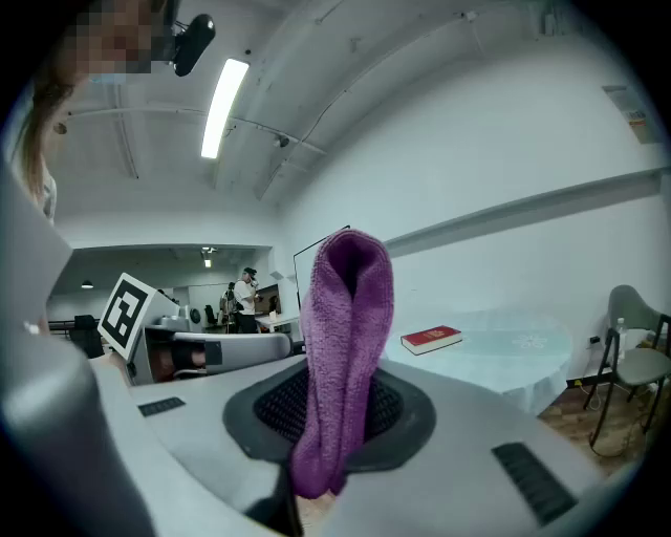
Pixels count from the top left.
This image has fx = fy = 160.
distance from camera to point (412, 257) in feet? approximately 4.5 feet
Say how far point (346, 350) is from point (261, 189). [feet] approximately 10.8 feet
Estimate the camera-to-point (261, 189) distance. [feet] approximately 8.6 feet
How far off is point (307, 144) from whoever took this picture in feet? approximately 5.6 feet
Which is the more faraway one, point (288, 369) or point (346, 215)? point (346, 215)
